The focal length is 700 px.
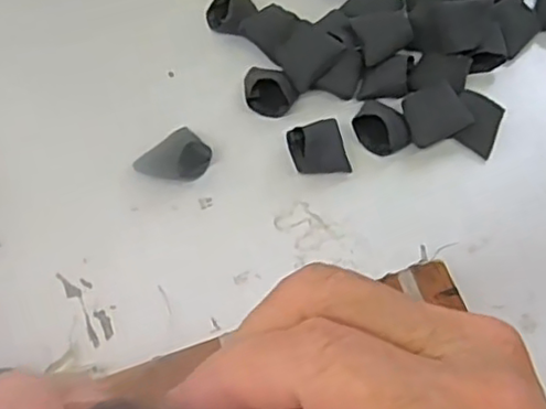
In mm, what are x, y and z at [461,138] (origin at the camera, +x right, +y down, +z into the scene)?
(128, -45, 466)

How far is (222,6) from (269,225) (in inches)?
6.73

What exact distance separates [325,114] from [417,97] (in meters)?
0.063

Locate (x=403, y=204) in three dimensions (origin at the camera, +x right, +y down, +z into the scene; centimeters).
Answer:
(8.5, 0.0, 45.3)

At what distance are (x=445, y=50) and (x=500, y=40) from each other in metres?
0.048

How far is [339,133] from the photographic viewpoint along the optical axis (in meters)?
0.462

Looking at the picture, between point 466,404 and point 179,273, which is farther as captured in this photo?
point 179,273

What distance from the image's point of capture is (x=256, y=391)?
0.145 metres

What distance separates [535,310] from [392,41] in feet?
0.654

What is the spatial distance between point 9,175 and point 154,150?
9.3 centimetres

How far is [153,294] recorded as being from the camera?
421 millimetres

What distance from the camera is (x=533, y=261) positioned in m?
0.429

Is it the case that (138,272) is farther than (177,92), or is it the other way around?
(177,92)

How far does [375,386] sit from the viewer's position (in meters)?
0.136

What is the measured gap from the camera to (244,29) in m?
0.487

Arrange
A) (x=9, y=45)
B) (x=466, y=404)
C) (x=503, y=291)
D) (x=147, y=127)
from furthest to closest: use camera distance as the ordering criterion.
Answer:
(x=9, y=45) → (x=147, y=127) → (x=503, y=291) → (x=466, y=404)

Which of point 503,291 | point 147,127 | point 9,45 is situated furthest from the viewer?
point 9,45

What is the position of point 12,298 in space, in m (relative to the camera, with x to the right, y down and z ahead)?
(-0.150, 0.053, 0.420)

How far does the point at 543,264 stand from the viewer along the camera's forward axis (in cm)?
42.7

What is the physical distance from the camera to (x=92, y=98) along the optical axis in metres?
0.488

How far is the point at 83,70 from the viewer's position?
19.87 inches

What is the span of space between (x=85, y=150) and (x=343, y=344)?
35.8 cm

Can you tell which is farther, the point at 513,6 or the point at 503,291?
the point at 513,6
